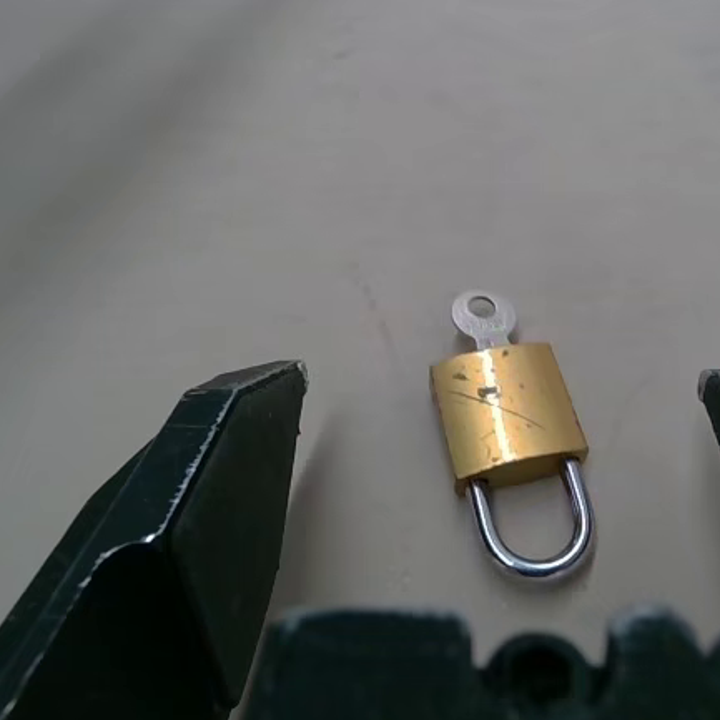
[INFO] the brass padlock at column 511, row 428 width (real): 22 millimeters.
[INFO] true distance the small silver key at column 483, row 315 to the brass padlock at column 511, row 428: 29 millimeters.
